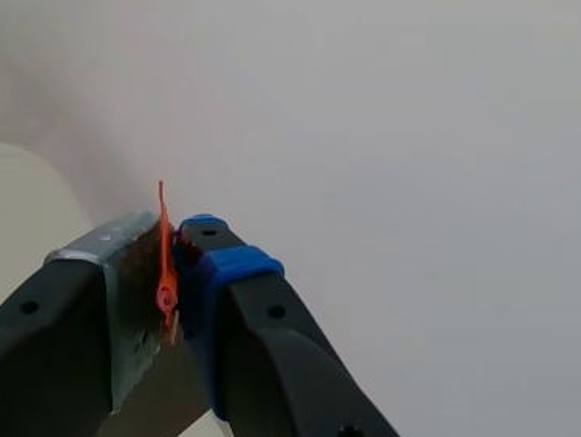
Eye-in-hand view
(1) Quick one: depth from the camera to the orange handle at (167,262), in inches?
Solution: In this image, the depth of the orange handle at (167,262) is roughly 4.9in.
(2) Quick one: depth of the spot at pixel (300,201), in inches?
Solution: In this image, the depth of the spot at pixel (300,201) is roughly 26.3in.
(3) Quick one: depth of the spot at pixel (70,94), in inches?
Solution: In this image, the depth of the spot at pixel (70,94) is roughly 32.0in.
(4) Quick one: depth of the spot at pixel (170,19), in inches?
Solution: In this image, the depth of the spot at pixel (170,19) is roughly 28.6in.
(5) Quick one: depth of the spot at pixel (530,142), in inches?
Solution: In this image, the depth of the spot at pixel (530,142) is roughly 22.3in.
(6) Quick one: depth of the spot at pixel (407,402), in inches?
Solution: In this image, the depth of the spot at pixel (407,402) is roughly 24.9in.
